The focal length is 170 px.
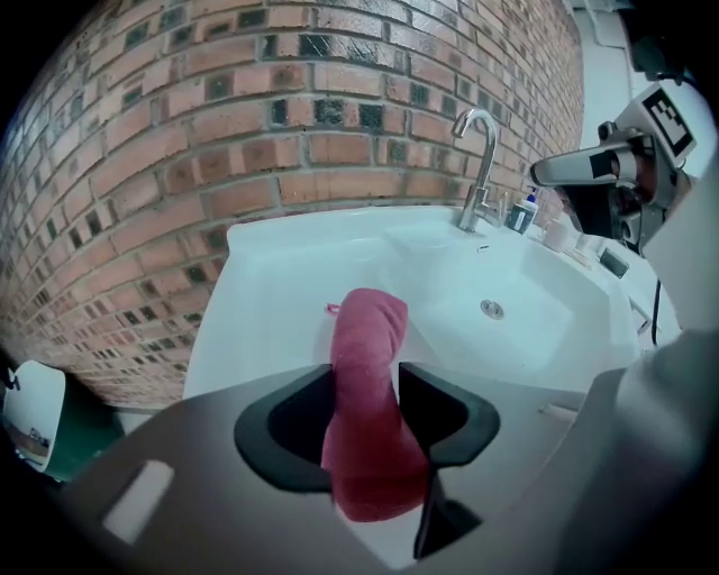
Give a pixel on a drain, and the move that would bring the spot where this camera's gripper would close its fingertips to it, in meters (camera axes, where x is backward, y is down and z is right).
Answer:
(492, 308), offset (-0.245, 0.004, 0.313)

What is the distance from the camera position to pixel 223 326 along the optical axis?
14.7cm

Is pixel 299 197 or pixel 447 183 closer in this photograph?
pixel 299 197

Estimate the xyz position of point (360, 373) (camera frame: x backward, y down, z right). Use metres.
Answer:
(-0.096, 0.054, -0.001)

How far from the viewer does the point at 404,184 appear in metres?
0.32

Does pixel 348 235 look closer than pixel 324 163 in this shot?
No

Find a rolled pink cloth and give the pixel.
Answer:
[369, 337]

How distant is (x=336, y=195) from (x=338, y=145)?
0.290 ft

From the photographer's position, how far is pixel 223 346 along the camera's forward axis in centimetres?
13.2

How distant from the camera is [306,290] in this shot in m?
0.22

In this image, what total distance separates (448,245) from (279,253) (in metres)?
0.33

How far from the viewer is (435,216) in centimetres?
37.1

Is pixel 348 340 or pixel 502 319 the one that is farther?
pixel 502 319

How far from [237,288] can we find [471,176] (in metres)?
0.56

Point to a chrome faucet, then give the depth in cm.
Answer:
[472,203], 33.0 cm

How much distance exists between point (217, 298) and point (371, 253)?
0.24 meters

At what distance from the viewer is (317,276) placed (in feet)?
0.80

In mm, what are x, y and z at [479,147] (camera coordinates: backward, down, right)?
(-311, -352, 300)

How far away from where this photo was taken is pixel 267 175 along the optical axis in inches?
8.86

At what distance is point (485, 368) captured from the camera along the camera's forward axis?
0.840 ft
